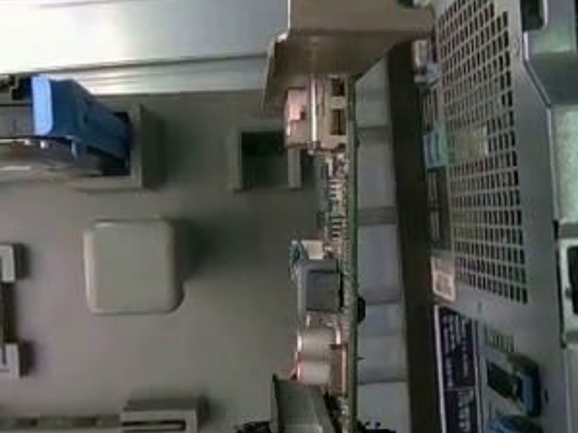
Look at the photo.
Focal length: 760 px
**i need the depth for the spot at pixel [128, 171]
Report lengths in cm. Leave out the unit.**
33.0

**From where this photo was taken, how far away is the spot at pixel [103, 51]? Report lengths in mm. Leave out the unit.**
374

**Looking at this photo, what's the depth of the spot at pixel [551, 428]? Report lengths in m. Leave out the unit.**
0.224

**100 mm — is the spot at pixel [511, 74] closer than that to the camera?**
nope

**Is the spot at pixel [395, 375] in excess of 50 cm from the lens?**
nope

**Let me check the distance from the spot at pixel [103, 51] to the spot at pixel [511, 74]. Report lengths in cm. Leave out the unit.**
21.1

